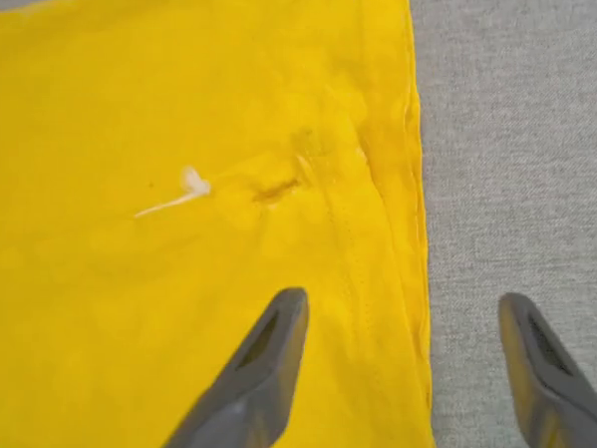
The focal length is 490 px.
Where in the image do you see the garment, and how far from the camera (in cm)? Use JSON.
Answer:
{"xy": [47, 150], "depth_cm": 21.4}

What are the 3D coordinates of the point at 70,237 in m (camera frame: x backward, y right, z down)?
(-0.196, -0.082, 0.006)

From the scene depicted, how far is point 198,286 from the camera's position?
173 mm

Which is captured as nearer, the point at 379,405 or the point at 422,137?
the point at 379,405

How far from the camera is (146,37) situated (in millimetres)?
223

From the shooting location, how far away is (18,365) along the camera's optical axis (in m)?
0.18

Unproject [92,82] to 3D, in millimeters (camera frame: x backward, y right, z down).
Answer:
(-221, -82, -57)

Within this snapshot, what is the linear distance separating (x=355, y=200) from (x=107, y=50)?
133 mm

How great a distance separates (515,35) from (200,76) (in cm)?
12.0

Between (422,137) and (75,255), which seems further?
(75,255)

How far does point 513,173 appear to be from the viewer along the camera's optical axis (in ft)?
0.51

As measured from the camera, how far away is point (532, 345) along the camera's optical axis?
8.3 centimetres

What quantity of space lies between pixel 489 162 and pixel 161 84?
0.431 feet

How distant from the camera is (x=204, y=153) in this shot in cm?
19.1

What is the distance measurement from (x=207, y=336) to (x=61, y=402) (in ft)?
0.18

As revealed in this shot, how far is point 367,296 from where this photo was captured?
0.15 meters

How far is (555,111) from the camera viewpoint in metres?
0.16

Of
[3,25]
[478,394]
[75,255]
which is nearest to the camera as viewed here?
[478,394]
